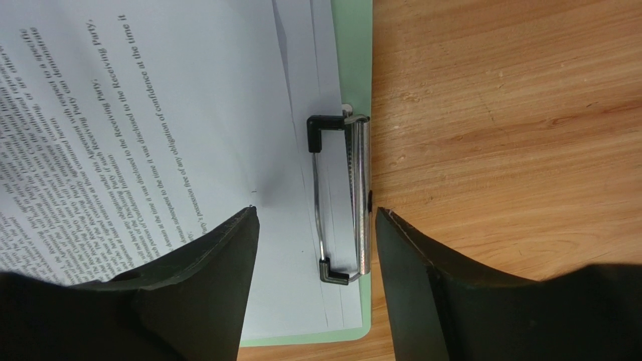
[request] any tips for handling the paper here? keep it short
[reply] Handle the sheets gently, since they can crease or tear if pulled while still held by the clip.
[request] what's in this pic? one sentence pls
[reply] A wrist or hand-held camera view of two black gripper fingers on either side of a metal clip with black corners, which holds printed pages on a green backing over a wooden surface.
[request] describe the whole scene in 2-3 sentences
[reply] A stack of white paper with printed text sits on a pale green board or folder, held along one edge by a shiny metal clip with black corner pieces. It rests on a wood-grain surface that is bare on the right side. Two dark gripper fingers reach in from the bottom, one on each side of the clip.
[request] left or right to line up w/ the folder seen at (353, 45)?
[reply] right
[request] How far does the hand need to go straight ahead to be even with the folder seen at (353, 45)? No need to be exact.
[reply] roughly 4cm
